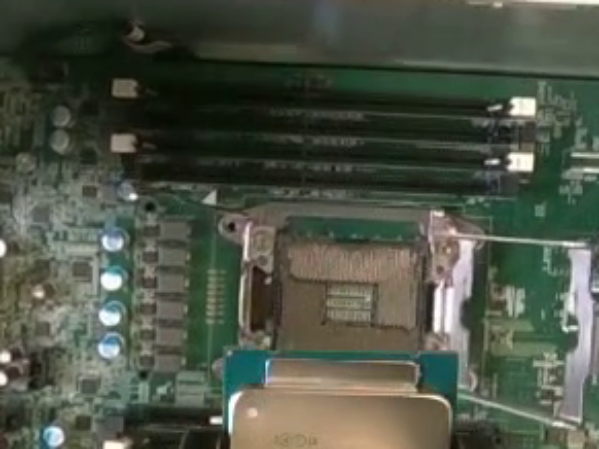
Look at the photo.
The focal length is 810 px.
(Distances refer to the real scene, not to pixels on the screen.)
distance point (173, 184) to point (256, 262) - 0.04 metres
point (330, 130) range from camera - 0.31 metres
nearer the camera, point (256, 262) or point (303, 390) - point (303, 390)
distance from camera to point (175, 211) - 0.32 metres
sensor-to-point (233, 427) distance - 0.14 metres
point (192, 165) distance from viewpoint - 0.32 metres
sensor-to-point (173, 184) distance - 0.32 metres
